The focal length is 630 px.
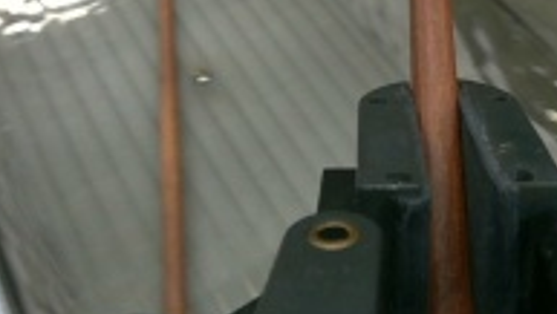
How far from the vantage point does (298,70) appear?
26.7cm

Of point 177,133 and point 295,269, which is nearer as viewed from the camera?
point 295,269

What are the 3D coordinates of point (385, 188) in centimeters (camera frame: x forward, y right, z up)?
(7.7, 1.3, -0.4)

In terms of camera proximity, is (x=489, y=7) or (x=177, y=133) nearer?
(x=489, y=7)

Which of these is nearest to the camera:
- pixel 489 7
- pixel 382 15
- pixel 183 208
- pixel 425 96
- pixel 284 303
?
pixel 284 303

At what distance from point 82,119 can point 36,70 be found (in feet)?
0.110

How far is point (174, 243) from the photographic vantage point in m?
0.227

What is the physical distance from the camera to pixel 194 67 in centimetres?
27.1

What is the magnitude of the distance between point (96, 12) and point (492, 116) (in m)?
0.236

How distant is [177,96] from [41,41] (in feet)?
0.220

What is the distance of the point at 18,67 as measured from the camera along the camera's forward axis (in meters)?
0.275

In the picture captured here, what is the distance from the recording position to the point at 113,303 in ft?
0.721

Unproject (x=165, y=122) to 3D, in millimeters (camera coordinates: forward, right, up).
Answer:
(253, -42, 14)

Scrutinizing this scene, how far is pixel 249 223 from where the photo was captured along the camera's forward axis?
0.233m

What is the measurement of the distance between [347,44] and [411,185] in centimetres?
20.4

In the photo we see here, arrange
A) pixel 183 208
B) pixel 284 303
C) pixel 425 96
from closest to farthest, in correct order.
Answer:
pixel 284 303, pixel 425 96, pixel 183 208

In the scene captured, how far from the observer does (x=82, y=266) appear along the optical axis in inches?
8.97

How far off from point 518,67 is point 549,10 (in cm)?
3.9

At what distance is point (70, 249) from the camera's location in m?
0.231

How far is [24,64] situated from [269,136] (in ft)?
0.354

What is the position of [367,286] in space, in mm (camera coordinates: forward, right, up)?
(63, 9, -13)

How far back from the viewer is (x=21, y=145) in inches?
10.03

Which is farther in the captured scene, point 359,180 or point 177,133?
point 177,133
